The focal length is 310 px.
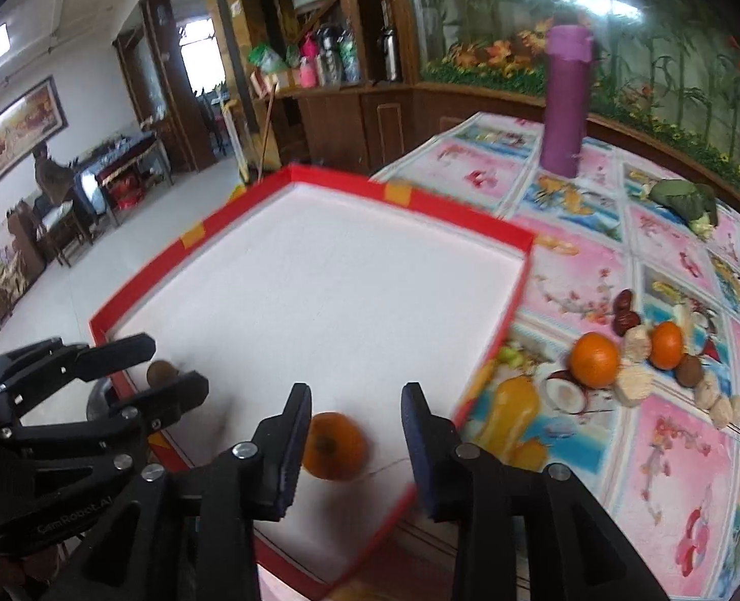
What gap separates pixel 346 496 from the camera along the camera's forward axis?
0.128m

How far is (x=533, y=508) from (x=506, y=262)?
0.662 feet

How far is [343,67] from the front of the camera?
135.0 cm

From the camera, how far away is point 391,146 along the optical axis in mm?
1422

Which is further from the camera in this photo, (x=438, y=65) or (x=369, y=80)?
(x=369, y=80)

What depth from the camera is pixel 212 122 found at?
9.860ft

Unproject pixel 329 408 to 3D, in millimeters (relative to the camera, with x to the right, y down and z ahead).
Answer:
(-22, 58, 161)

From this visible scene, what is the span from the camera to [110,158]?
2.199 m

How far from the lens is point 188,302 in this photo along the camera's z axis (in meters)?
0.222

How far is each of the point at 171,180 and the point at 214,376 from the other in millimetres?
3822

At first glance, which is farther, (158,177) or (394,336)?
(158,177)

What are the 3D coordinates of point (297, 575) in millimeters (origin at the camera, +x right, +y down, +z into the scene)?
(-30, 119, 93)

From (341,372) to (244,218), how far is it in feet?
0.672

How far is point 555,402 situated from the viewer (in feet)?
0.501

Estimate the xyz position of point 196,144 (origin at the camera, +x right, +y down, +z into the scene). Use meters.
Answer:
(-1.941, -1.816, 2.854)

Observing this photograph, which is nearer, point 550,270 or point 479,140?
point 550,270

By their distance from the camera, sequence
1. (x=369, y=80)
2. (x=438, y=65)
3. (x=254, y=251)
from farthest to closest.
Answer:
(x=369, y=80), (x=438, y=65), (x=254, y=251)

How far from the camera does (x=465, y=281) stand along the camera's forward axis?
21.9 centimetres

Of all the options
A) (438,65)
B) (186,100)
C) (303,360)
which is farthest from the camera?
(186,100)

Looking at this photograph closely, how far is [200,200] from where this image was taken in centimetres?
237.6

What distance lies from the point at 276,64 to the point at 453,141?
1637mm

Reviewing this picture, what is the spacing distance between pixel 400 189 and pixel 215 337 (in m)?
0.195

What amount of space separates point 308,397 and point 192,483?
5.6 centimetres
